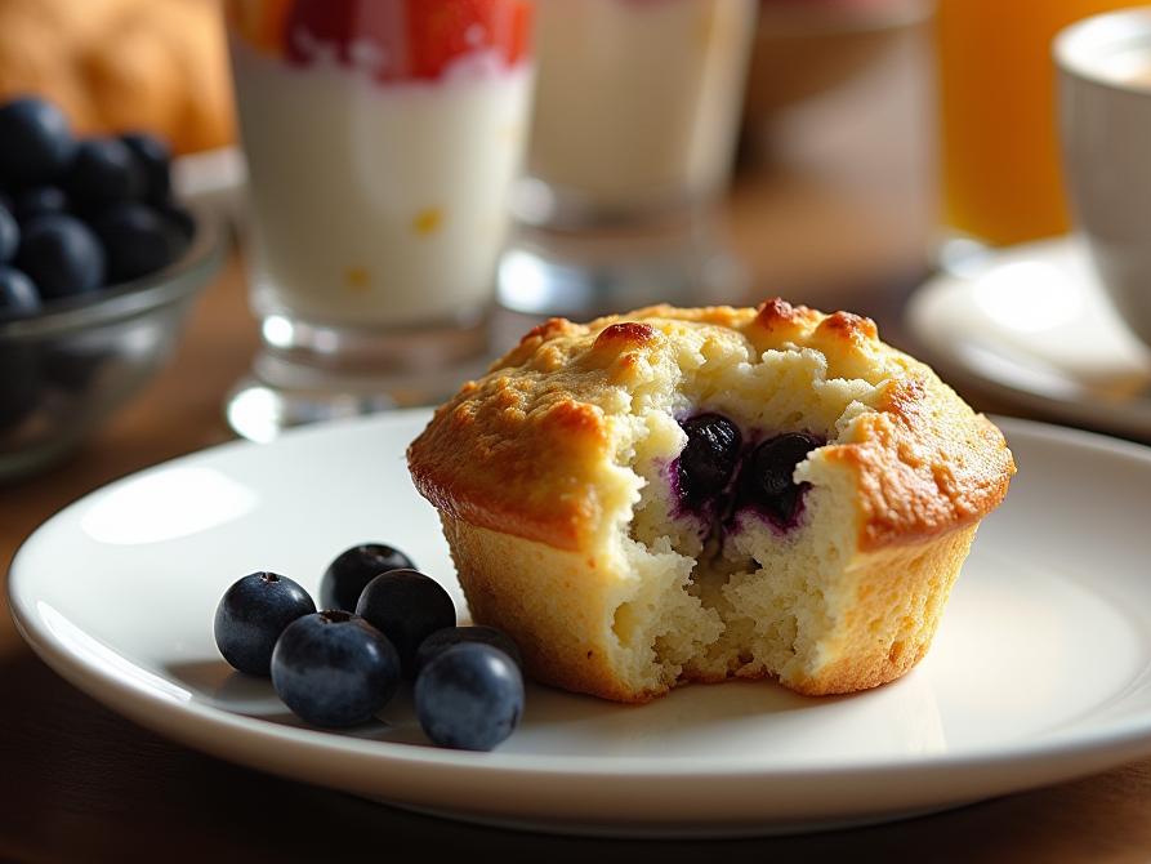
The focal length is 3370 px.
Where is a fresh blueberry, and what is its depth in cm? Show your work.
Location: (334, 668)
Endpoints: (272, 655), (397, 682)
Apparent size = √((397 − 272)² + (682 − 655)²) = 128 px
Actual size ≈ 1.6 cm
Distance from the camera = focal length × actual size ÷ apparent size = 3370 × 1.6 ÷ 128 = 42.1 cm
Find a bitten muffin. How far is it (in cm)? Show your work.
Location: (709, 500)
Endpoints: (424, 495), (999, 500)
Apparent size = √((999 − 424)² + (500 − 495)²) = 575 px
Actual size ≈ 7.6 cm
Distance from the camera = focal length × actual size ÷ apparent size = 3370 × 7.6 ÷ 575 = 44.5 cm
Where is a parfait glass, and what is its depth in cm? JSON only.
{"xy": [377, 110], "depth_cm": 53.4}
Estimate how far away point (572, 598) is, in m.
0.432
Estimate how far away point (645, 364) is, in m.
0.450
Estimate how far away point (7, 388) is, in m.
0.503
